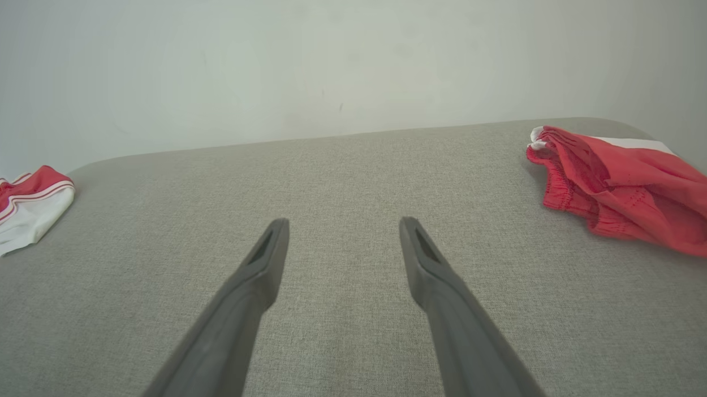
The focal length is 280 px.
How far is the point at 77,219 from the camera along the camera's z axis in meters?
0.352

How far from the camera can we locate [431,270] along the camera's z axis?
8.0 centimetres

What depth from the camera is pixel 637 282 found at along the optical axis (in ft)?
0.607

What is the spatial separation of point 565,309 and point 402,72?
49.7cm

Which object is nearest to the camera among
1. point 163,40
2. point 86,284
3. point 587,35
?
point 86,284

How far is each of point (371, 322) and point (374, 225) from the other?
9.6cm

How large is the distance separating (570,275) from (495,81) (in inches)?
18.11

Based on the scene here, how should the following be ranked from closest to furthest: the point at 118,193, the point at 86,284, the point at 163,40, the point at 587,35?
the point at 86,284
the point at 118,193
the point at 587,35
the point at 163,40

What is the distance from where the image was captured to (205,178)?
15.36 inches

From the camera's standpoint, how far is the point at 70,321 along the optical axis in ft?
0.751

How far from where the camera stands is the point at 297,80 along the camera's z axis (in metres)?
0.585

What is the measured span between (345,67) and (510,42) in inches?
12.04

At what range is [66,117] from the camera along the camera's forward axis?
698mm

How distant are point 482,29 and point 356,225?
18.05 inches

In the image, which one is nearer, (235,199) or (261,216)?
(261,216)

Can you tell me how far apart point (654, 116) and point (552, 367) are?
2.204 feet

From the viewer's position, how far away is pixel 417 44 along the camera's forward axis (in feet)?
1.715

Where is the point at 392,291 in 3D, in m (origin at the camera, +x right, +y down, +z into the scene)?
(0.031, 0.072, 0.207)

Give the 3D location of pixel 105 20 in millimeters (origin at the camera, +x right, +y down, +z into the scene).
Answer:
(-512, -369, 558)

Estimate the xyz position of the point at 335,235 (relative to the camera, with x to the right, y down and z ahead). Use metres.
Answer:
(-0.017, 0.035, 0.259)

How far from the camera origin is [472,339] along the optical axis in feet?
0.196

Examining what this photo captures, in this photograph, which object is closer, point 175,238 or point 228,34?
point 175,238
